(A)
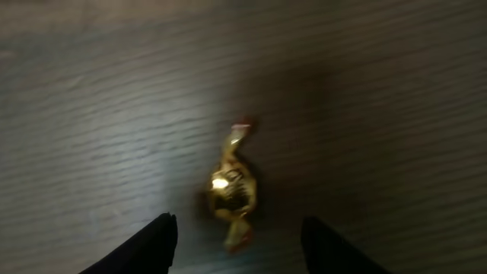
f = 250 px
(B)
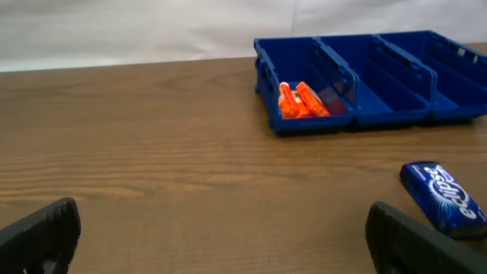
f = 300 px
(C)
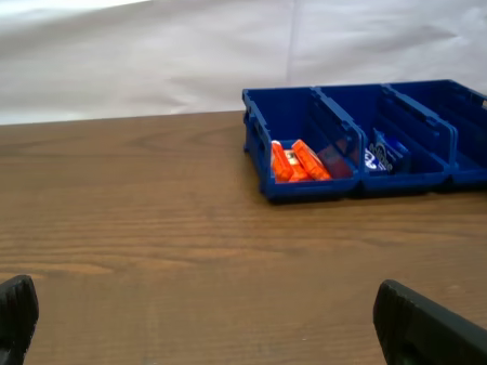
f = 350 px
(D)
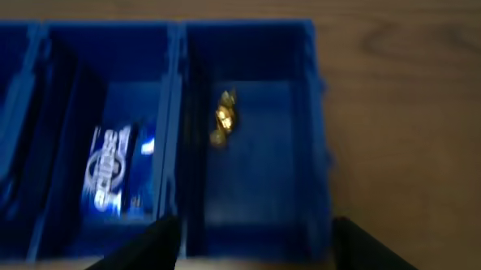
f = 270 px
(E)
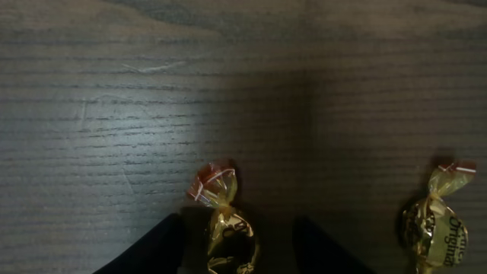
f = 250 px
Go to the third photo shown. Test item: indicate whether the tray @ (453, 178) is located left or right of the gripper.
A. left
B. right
B. right
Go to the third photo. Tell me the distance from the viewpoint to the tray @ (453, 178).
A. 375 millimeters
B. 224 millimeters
A. 375 millimeters
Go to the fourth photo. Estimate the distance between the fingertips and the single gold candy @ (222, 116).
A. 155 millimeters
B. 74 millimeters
A. 155 millimeters
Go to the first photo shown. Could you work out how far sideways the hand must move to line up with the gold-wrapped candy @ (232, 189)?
Left 5 millimeters
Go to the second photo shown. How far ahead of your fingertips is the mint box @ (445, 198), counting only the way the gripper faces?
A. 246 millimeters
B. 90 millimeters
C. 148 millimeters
C. 148 millimeters
